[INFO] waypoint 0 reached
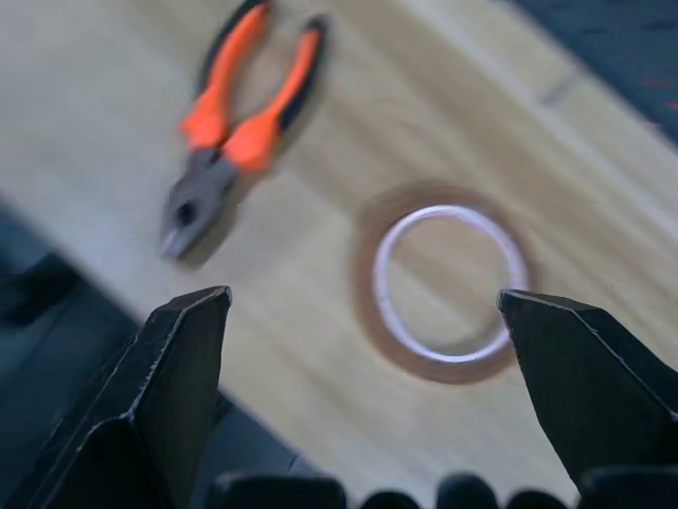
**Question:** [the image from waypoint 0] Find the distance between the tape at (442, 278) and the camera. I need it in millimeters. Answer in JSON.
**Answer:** {"value_mm": 213}

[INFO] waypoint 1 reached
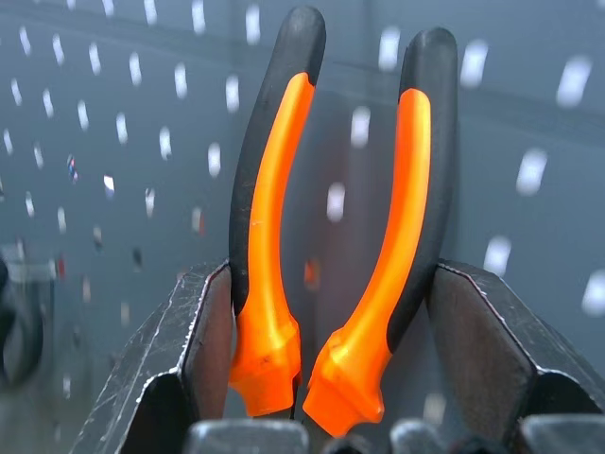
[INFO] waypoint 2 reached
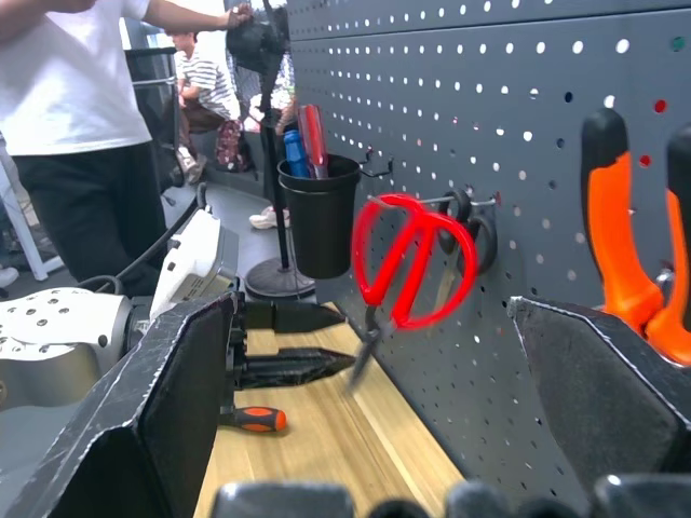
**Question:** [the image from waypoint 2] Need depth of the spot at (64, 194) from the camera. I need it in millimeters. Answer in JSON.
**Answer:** {"value_mm": 956}

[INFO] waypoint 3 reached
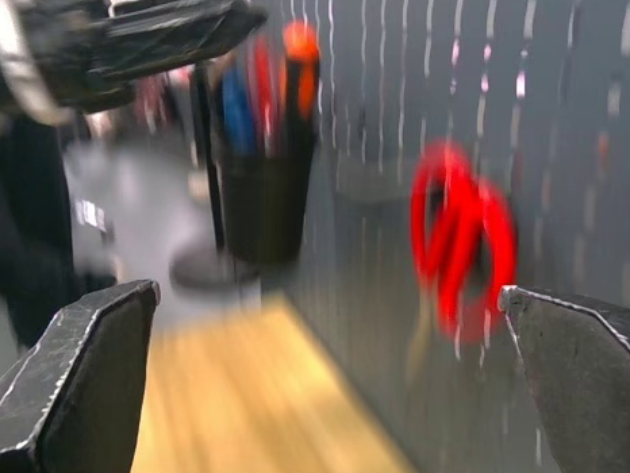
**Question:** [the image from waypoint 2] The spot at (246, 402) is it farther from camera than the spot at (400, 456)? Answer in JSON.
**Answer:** {"value": true}

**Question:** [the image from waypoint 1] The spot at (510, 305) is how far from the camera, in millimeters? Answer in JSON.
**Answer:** {"value_mm": 70}

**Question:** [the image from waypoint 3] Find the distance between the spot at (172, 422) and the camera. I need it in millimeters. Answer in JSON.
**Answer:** {"value_mm": 488}

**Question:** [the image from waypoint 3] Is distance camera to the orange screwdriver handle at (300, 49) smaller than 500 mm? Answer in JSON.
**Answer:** {"value": true}

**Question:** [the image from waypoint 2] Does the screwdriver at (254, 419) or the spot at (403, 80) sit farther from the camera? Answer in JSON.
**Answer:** {"value": "screwdriver at (254, 419)"}

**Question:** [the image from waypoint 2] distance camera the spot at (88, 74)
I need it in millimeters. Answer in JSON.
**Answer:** {"value_mm": 946}

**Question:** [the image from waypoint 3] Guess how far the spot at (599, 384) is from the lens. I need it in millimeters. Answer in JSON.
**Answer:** {"value_mm": 78}

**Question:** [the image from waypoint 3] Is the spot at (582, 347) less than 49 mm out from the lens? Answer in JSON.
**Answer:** {"value": false}

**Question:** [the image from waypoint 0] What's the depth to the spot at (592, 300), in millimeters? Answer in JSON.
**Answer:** {"value_mm": 227}

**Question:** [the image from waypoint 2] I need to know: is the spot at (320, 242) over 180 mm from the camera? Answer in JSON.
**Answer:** {"value": true}

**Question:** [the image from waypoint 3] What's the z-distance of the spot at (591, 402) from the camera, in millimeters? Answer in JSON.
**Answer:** {"value_mm": 80}

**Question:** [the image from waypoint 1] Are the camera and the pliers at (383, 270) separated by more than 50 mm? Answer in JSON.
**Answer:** {"value": true}

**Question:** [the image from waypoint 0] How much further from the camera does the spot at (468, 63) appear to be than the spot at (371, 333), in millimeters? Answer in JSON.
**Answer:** {"value_mm": 42}

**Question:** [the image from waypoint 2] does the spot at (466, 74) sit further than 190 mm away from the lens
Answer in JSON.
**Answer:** {"value": true}

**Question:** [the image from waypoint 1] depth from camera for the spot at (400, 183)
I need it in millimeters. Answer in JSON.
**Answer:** {"value_mm": 88}

